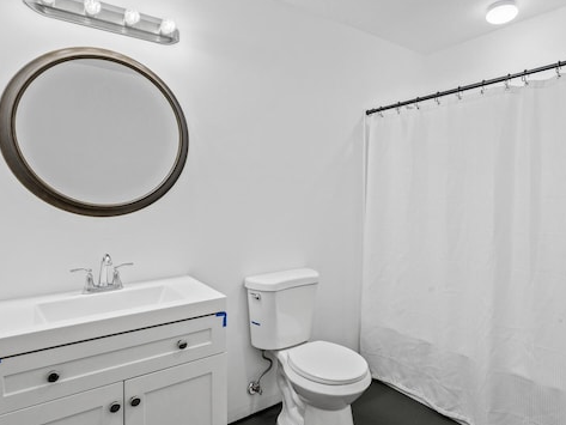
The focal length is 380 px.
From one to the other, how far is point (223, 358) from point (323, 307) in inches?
42.8

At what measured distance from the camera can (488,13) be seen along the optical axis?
230 centimetres

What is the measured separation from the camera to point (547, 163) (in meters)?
1.78

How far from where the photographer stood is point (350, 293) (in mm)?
2750

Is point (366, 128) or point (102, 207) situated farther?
point (366, 128)

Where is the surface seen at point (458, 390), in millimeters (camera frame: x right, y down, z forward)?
(1016, 1025, 2194)

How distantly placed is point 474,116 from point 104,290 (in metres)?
2.07

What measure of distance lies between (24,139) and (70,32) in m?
0.51

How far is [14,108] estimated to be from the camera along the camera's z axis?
1.62m

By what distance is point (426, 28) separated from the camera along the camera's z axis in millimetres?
2593

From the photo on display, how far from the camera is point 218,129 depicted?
2115 mm

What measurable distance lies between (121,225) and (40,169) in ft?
1.33

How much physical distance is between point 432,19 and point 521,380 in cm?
221

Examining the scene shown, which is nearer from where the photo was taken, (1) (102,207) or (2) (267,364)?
(1) (102,207)

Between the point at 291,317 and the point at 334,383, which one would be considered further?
the point at 291,317

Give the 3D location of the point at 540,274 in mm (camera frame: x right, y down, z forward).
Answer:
(1259, 304, 1822)

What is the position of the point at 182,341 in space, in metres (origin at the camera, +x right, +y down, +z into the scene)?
(-0.39, 0.51, 1.57)

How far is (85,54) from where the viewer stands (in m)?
1.73

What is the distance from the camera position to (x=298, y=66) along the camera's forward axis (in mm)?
2408

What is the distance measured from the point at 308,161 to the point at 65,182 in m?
1.35

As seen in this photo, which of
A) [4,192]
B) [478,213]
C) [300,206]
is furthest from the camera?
[300,206]

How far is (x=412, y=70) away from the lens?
3020mm

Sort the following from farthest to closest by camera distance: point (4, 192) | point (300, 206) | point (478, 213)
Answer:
point (300, 206) > point (478, 213) > point (4, 192)
